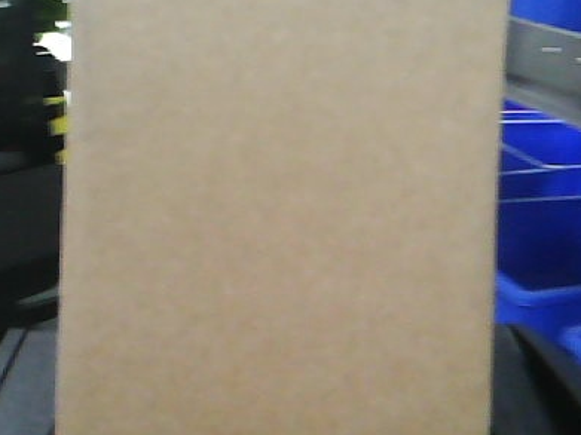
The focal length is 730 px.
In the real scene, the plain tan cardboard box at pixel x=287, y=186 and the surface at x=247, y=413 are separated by 2.5 centimeters, point to point.
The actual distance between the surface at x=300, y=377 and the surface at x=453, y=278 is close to 2.0 centimeters.
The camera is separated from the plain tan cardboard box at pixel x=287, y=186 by 8.3 centimeters.
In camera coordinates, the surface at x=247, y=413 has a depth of 8.2 centimeters.
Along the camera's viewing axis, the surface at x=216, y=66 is 8.0 centimeters out.
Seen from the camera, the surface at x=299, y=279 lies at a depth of 8.4 centimeters.
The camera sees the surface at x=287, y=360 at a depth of 8.2 centimeters.
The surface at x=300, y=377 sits 8.3 centimeters from the camera.
